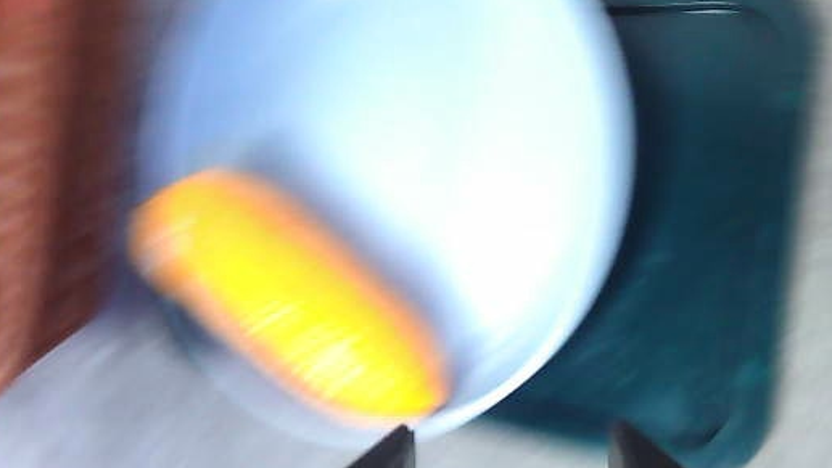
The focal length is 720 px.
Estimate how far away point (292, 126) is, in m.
0.301
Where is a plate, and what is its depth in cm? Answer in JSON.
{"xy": [419, 100], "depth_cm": 27.7}
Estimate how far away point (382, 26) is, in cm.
28.1
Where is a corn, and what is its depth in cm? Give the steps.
Pixel: (290, 299)
Opposite edges: (157, 194), (437, 408)
Apparent size = √((437 − 157)² + (408 − 194)²) = 352 px
Real size ≈ 13.3 cm
Distance from the camera = focal length × real size / apparent size = 720 × 13.3 / 352 = 27.2 cm
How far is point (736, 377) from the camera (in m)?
0.231
